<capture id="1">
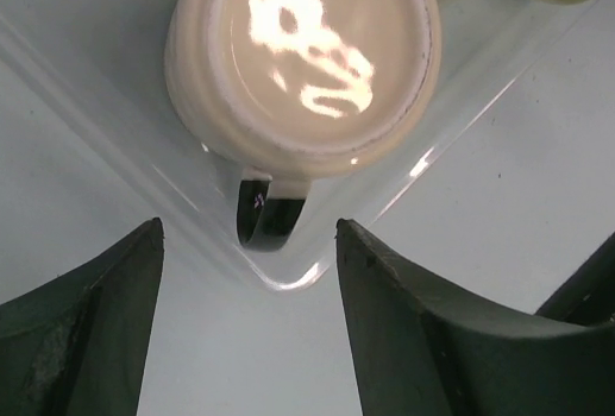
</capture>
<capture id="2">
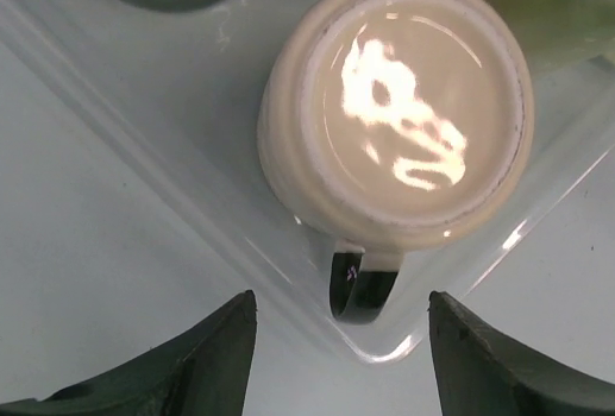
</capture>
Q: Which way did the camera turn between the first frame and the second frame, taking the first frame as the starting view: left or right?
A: Left
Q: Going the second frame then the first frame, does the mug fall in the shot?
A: No
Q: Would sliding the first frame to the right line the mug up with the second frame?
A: Yes
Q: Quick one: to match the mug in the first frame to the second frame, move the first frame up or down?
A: Down
